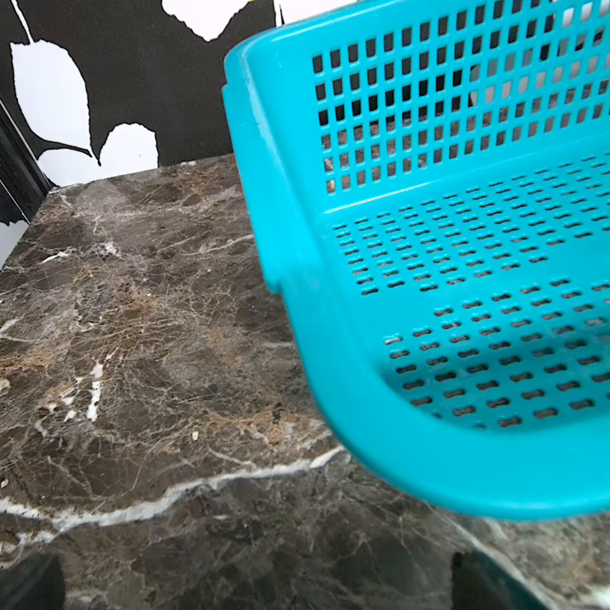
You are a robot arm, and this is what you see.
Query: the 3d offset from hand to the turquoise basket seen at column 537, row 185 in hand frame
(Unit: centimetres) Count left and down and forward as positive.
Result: -18.3, -5.8, +20.9
